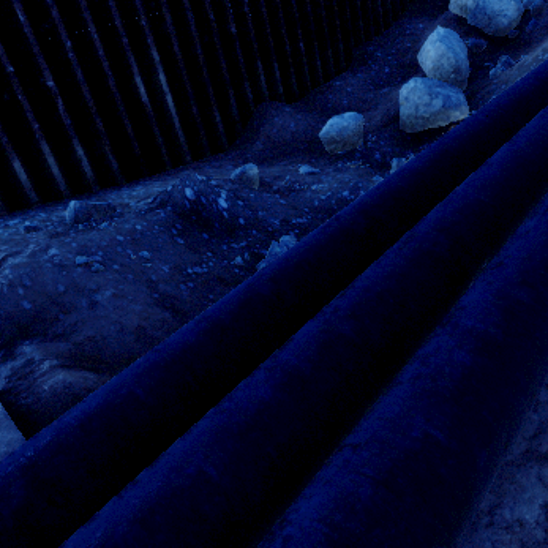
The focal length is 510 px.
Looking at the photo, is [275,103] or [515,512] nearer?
[515,512]

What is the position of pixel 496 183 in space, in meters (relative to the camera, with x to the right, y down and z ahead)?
(2.00, -0.80, 4.52)

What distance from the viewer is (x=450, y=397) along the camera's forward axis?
2.41m

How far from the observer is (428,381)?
252cm

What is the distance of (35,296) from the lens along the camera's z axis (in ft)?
16.9

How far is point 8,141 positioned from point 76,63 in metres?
1.64

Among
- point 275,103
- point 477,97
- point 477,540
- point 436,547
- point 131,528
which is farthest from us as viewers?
point 275,103

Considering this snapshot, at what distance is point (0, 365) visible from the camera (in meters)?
4.50

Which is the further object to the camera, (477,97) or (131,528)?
(477,97)

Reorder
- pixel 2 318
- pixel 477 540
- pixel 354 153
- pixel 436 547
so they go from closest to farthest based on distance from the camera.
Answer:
pixel 436 547
pixel 477 540
pixel 2 318
pixel 354 153

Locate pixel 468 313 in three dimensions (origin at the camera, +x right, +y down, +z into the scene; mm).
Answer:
(1150, 237, 2949)

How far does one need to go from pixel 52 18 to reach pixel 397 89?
23.6 ft

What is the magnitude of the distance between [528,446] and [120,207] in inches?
216

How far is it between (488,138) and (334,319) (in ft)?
13.3

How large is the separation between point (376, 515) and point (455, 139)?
488cm

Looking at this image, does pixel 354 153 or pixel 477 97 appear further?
pixel 477 97

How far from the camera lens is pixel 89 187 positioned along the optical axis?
8.52m

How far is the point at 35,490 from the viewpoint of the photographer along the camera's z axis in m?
2.59

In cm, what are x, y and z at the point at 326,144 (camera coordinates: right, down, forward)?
(99, -240, 953)

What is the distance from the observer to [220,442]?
2494 mm

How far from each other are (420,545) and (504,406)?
0.88 metres

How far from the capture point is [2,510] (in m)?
2.50

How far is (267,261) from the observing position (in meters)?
6.29
